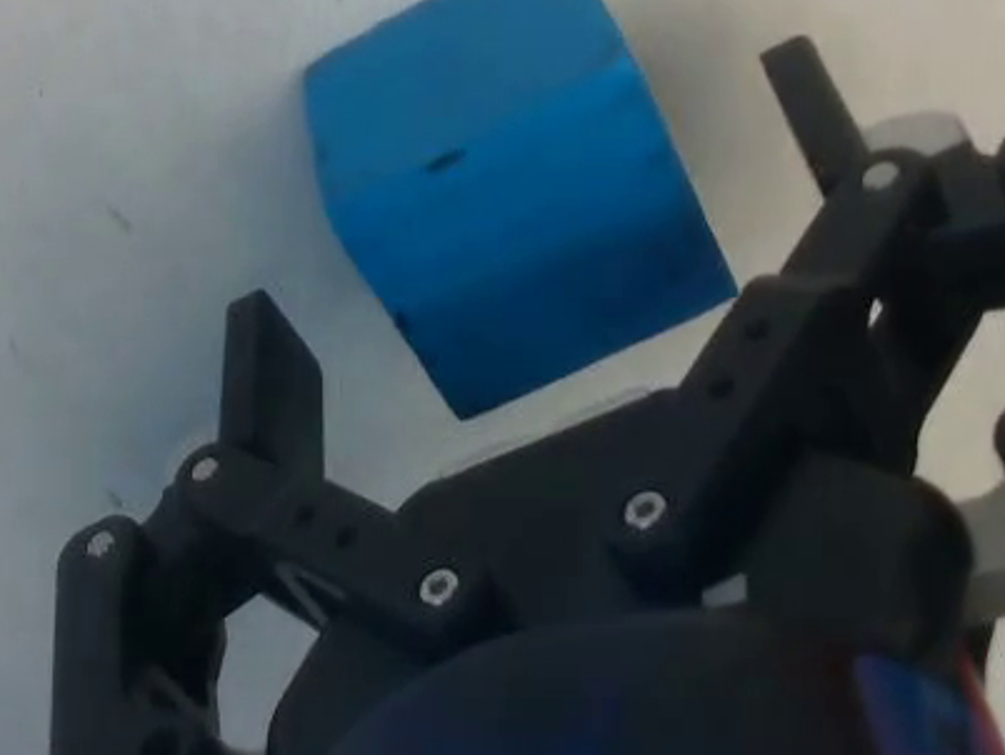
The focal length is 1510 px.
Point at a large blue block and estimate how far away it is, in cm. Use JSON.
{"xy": [513, 178], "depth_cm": 22.1}
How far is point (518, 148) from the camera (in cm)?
21.9
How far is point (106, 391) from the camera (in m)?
0.307
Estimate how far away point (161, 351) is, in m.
0.302
